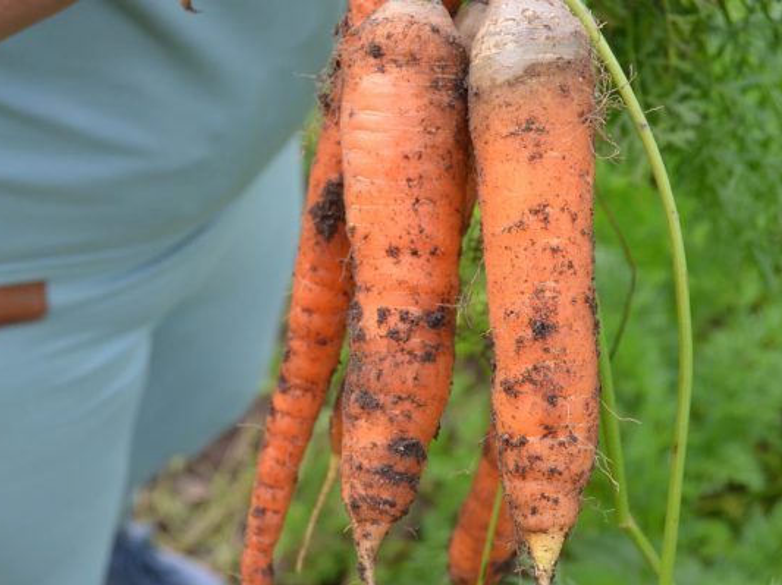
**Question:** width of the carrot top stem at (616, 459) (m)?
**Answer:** 0.004 m

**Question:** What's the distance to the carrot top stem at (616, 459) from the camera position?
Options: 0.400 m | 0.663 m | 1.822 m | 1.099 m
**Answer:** 0.663 m

